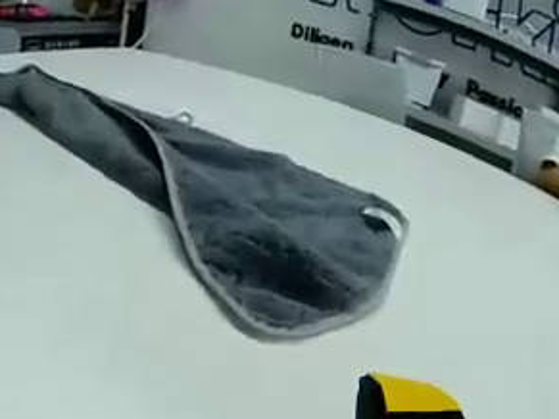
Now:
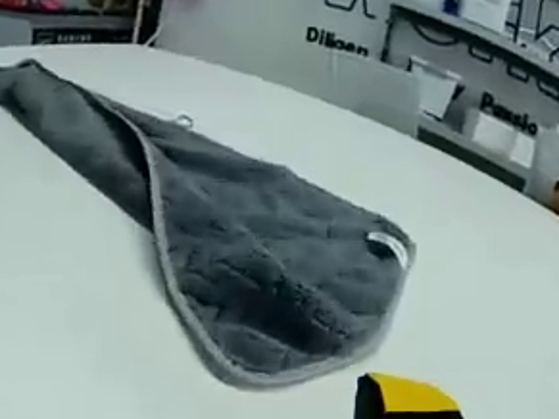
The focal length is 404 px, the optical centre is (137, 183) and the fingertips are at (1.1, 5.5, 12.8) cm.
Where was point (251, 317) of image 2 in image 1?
[268, 281]
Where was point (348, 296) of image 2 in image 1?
[350, 263]
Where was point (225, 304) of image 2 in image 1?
[243, 271]
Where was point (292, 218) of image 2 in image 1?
[293, 199]
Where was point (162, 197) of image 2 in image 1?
[176, 183]
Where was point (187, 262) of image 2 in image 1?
[205, 237]
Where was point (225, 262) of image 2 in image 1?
[240, 234]
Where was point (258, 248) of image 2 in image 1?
[267, 220]
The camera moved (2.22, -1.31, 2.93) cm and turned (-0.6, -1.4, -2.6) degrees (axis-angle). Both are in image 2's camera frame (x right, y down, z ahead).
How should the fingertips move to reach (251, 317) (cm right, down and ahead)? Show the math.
Same point in image 1: (268, 281)
Lens distortion: large, but it has little effect on this depth
With the camera's turn undone = (268, 281) rotated by (0.6, 1.4, 2.6) degrees = (274, 283)
Disparity in y = 283 - 317 = -34 px
Pixels from centre = 283 - 183 = 100 px
Depth = (focal length * move down - pixels from centre * move ahead) / disparity = (404 * (-1.31) - 100 * 2.93) / (-34) = (-529.24 - 293) / (-34) = -822.24 / (-34) = 24.2 cm
Right of the camera: about 7.3 cm
Down from the camera: about 8.6 cm
Offset = (right, down, depth) - fingertips = (7.3, 8.6, 24.2) - (1.1, 5.5, 12.8) = (6.2, 3.1, 11.4) cm
Is that point where the fingertips would close? no
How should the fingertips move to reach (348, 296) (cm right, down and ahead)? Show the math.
Same point in image 1: (350, 263)
Lens distortion: too large to triangulate
Depth by eye: about 26.1 cm
Right of the camera: about 15.6 cm
Down from the camera: about 8.4 cm
Offset = (right, down, depth) - fingertips = (15.6, 8.4, 26.1) - (1.1, 5.5, 12.8) = (14.5, 2.9, 13.3) cm
Is that point where the fingertips would close? no
